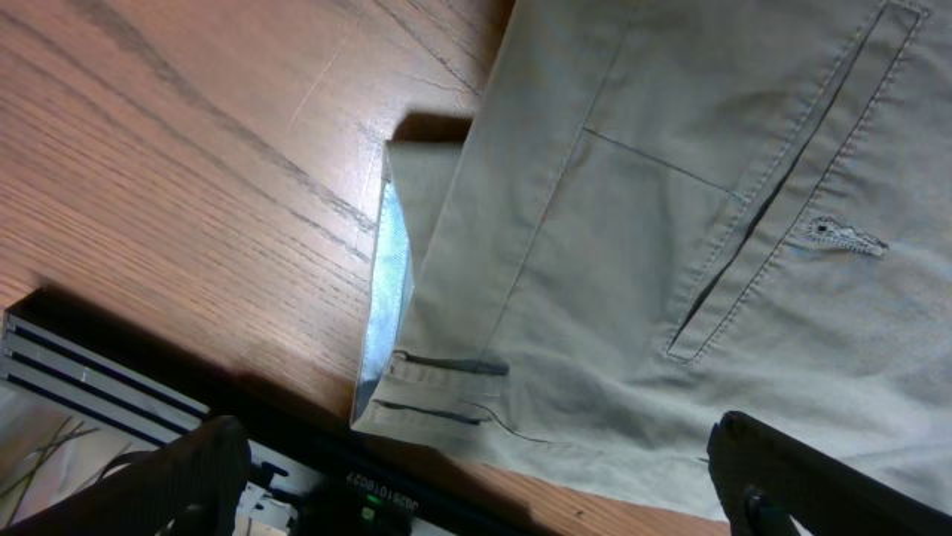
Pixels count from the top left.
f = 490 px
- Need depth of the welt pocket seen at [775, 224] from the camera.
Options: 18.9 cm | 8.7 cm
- 18.9 cm
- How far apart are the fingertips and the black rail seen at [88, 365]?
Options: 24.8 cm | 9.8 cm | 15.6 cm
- 24.8 cm
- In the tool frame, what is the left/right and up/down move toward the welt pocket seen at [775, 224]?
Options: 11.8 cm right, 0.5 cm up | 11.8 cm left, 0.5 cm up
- 11.8 cm right, 0.5 cm up
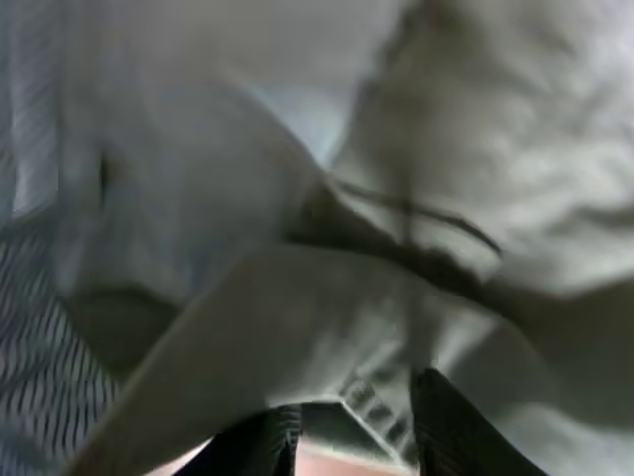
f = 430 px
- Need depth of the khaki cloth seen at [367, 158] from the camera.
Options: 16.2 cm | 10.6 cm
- 10.6 cm
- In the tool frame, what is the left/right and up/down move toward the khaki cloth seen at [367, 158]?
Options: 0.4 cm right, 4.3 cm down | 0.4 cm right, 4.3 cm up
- 0.4 cm right, 4.3 cm up
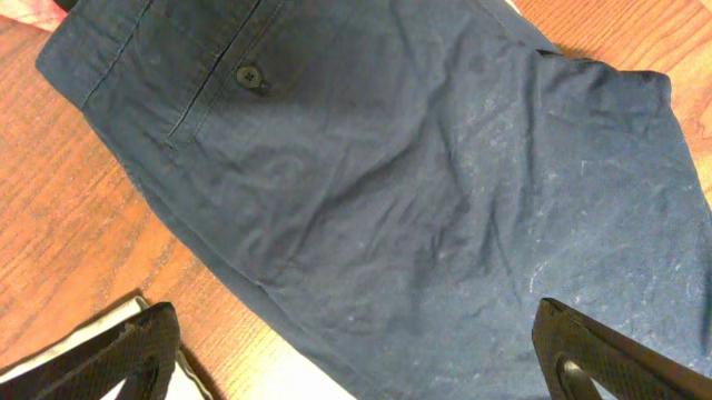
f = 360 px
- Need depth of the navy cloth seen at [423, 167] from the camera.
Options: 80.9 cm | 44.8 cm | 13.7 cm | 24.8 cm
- 24.8 cm
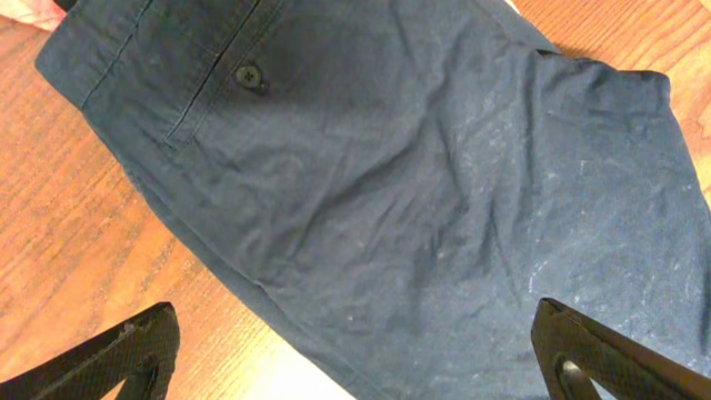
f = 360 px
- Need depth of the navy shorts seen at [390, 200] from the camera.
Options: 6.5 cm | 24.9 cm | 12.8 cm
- 24.9 cm
